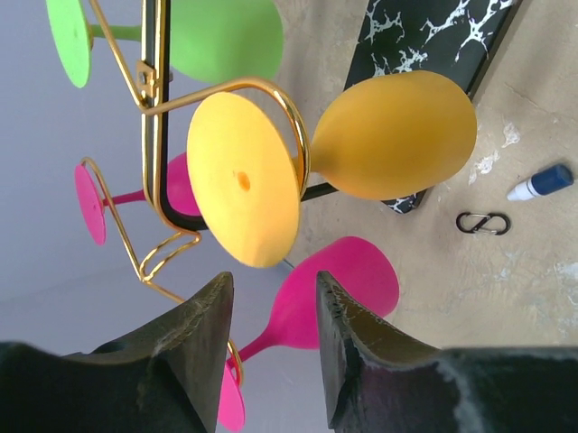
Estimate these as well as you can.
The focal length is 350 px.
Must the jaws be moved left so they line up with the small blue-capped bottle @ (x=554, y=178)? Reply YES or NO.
NO

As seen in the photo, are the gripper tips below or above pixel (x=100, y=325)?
above

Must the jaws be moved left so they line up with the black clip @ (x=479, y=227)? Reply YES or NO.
NO

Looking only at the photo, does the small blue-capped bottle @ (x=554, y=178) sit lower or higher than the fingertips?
higher

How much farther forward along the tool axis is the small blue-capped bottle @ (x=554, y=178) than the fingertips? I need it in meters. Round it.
0.14 m

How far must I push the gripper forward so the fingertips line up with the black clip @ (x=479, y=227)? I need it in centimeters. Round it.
15 cm

